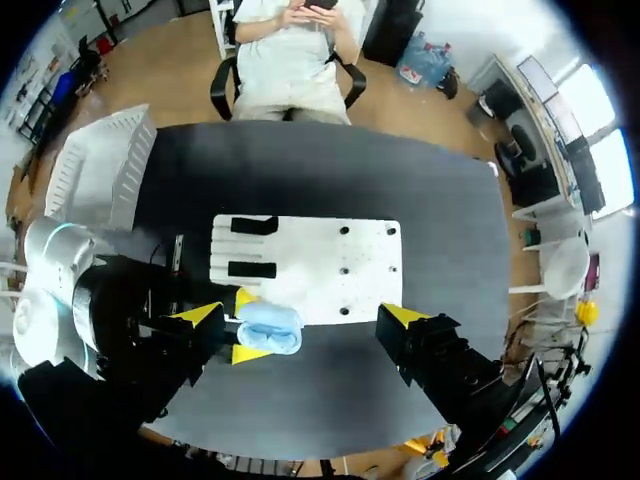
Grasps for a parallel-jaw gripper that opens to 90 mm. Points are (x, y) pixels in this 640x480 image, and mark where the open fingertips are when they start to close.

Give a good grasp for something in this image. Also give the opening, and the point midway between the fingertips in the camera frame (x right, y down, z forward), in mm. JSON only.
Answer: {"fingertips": [[253, 255], [253, 284]], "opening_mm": 41, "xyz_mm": [-77, 51, 288]}

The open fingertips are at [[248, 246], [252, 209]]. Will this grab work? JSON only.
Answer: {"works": true}

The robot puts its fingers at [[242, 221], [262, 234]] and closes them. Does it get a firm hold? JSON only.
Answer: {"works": false, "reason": "too_narrow"}

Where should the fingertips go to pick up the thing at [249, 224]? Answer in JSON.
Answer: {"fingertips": [[255, 242], [256, 213]]}

